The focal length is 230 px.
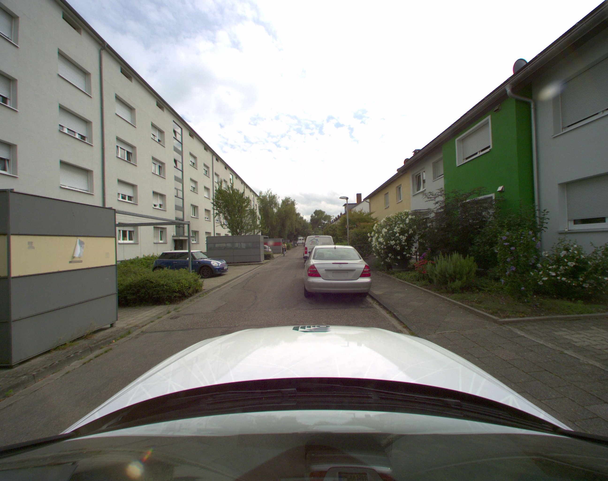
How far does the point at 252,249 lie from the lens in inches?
752

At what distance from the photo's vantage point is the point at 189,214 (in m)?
23.8

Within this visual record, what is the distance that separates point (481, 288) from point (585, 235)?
288 centimetres

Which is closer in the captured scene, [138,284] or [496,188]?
[138,284]

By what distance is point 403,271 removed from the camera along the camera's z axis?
8447 mm

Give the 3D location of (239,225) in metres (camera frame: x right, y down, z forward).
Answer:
(-7.21, -1.41, 23.93)

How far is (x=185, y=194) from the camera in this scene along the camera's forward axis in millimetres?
23202

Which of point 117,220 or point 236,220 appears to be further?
point 236,220

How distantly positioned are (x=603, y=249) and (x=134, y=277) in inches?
459

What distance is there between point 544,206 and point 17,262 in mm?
11390

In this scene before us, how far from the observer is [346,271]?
546 cm

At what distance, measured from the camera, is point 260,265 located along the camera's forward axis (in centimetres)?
1677

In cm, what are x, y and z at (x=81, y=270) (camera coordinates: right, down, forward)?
(-377, 52, 379)

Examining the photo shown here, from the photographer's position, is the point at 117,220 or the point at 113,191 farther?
the point at 113,191

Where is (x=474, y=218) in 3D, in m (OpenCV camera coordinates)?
(5.23, -0.65, 7.16)

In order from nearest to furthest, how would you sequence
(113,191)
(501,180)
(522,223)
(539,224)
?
(522,223), (539,224), (501,180), (113,191)

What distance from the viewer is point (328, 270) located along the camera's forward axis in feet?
18.3

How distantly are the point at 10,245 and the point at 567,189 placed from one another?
11548 mm

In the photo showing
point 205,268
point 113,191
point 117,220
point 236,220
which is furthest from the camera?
point 236,220

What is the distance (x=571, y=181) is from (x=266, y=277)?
10333 millimetres

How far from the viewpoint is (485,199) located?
323 inches

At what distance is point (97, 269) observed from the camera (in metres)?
4.09

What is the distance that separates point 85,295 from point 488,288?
8.42 metres
